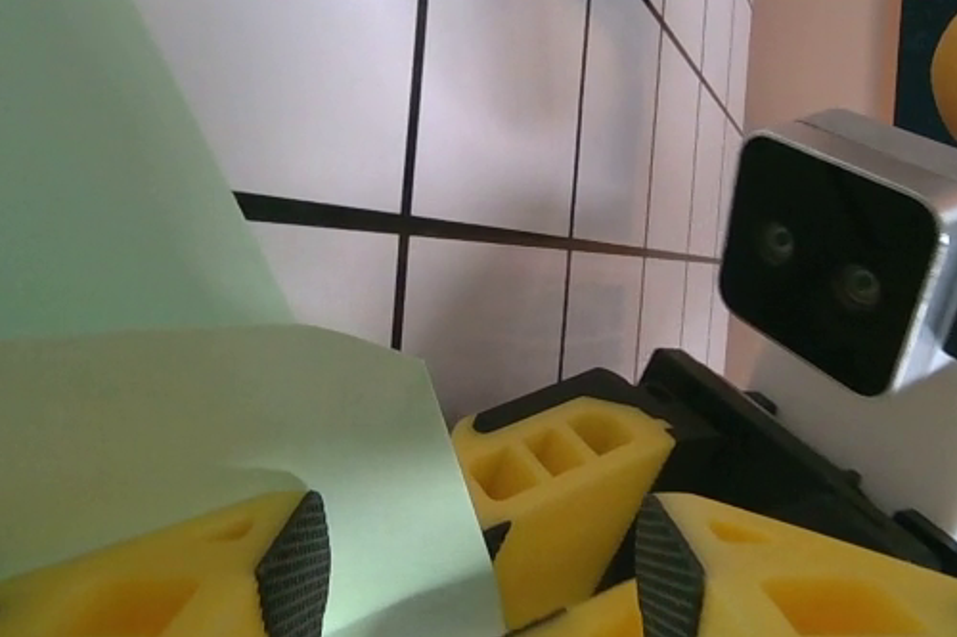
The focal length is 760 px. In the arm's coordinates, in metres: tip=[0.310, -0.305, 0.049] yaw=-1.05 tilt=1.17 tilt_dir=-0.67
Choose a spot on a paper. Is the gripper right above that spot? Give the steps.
Paper: pixel (46, 197)
Where the gripper would land: (348, 497)
Offset right in the picture: about -0.026 m
Offset up in the picture: about 0.041 m
Picture right, in the arm's axes = (cos(yaw), sin(yaw)) = (cos(-1.05), sin(-1.05)) = (0.498, -0.867)
Picture up, in the arm's axes = (-sin(yaw), cos(yaw)) = (0.867, 0.498)
Move = offset right * picture right + offset up * picture up = -0.026 * (0.498, -0.867) + 0.041 * (0.867, 0.498) = (0.023, 0.043) m
New position = tip + move = (0.310, -0.305) + (0.023, 0.043) = (0.333, -0.262) m
Distance to move = sqrt(0.023^2 + 0.043^2) = 0.049 m
Lined up (within 0.02 m)? 0.049 >= 0.02, so no
